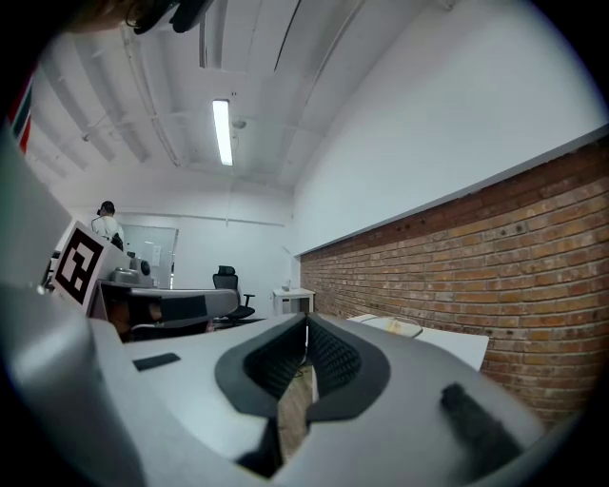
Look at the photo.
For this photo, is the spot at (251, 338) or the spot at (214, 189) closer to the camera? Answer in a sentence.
I'd say the spot at (251, 338).
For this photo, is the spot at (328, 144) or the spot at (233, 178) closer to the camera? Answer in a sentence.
I'd say the spot at (328, 144).
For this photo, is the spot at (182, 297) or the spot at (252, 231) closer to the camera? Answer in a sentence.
I'd say the spot at (182, 297).
